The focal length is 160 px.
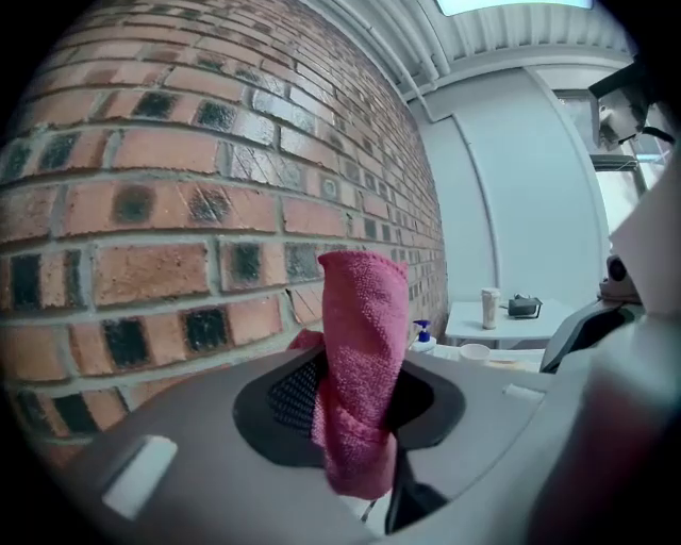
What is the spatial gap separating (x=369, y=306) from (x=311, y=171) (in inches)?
9.12

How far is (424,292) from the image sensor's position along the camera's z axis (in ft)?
2.04

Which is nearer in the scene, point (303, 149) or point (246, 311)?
point (246, 311)

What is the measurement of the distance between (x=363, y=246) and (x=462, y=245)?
1151 mm

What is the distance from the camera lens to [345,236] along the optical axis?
0.27 metres

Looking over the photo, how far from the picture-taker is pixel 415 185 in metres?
0.66

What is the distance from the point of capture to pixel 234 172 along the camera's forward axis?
142 mm

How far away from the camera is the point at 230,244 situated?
0.14 metres

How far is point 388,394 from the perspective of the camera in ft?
0.21

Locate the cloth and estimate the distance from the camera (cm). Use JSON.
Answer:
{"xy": [362, 319], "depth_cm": 7.4}

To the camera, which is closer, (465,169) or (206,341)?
(206,341)

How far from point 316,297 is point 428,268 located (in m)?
0.64

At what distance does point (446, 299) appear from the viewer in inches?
42.69

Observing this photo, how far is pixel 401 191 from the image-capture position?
50.8cm

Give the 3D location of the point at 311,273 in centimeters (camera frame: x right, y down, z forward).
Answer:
(-4.3, 0.5, 21.7)

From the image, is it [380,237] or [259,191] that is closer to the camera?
[259,191]

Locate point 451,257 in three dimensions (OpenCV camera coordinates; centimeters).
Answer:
(84.4, -9.8, 110.6)

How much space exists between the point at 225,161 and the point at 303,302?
194 mm
